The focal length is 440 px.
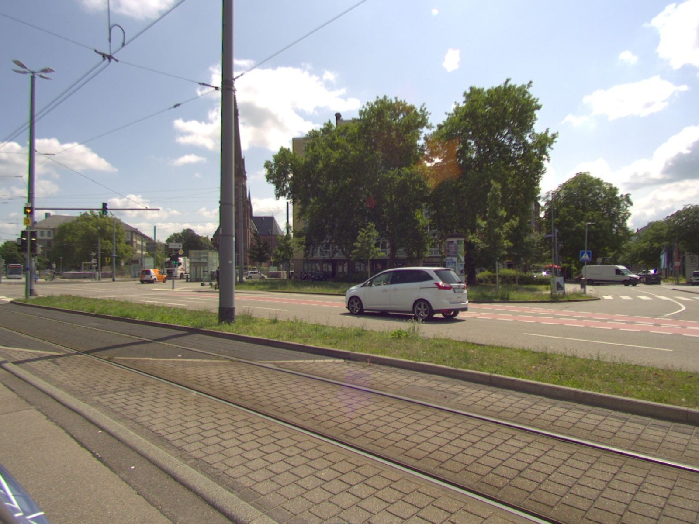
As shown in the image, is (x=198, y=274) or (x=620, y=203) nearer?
(x=198, y=274)

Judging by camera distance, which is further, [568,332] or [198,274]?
[198,274]

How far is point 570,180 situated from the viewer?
7265cm

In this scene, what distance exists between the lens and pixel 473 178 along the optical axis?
35.1 meters

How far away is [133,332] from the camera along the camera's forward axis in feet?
37.1

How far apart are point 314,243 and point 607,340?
51143 mm

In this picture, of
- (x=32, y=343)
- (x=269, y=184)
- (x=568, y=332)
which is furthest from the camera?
(x=269, y=184)

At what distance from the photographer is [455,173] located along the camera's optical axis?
40.0 metres

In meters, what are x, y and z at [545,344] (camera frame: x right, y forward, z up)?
(4.15, 9.29, -1.70)

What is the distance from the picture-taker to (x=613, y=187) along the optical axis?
225 ft

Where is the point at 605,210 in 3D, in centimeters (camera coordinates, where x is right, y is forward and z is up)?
(3931, 6731, 766)

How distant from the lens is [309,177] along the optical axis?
5069 centimetres

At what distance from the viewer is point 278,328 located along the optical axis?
10.9m

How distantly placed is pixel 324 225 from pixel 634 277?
3883cm

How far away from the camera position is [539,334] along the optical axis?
1106 cm

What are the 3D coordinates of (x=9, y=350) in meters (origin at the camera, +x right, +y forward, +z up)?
(-6.87, 8.74, -1.74)

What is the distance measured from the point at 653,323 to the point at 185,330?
45.8 feet

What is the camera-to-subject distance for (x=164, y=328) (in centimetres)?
1125

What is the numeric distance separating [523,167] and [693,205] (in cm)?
4135

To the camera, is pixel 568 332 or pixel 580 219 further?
pixel 580 219

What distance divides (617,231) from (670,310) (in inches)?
2278

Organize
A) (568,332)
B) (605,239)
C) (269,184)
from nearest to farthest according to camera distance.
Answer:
(568,332), (269,184), (605,239)

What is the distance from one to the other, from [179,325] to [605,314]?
50.0 feet
